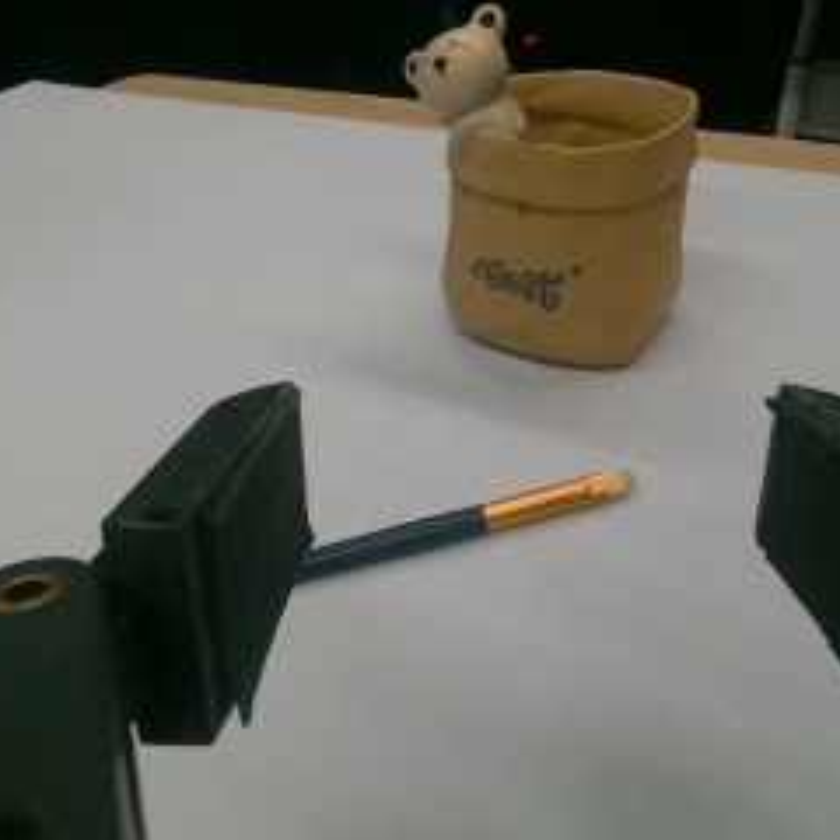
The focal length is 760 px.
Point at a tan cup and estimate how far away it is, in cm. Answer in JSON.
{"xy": [572, 194], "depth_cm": 21.8}
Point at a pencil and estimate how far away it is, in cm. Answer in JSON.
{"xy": [467, 523], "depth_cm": 20.4}
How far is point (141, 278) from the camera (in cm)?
33.9
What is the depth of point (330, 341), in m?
0.288
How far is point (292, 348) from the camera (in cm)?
28.6
